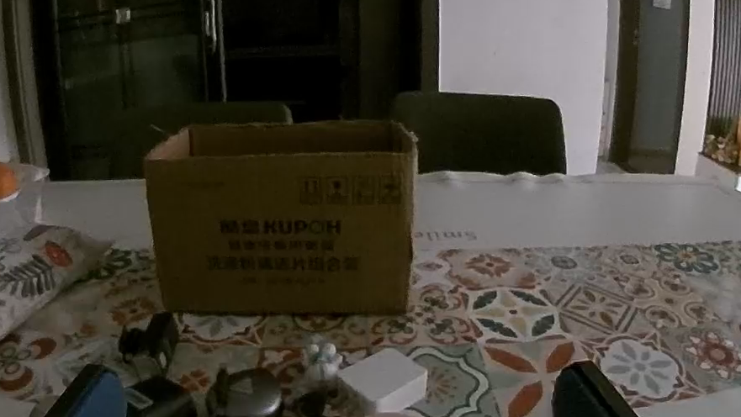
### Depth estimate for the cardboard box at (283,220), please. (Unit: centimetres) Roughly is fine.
42 cm

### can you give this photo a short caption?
open box and small items on a patterned table

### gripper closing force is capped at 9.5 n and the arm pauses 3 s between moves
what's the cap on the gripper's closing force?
9.5 n

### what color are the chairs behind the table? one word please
black

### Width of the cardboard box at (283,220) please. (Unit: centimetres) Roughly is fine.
22 cm

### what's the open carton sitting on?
it's sitting on a table with a patterned covering.

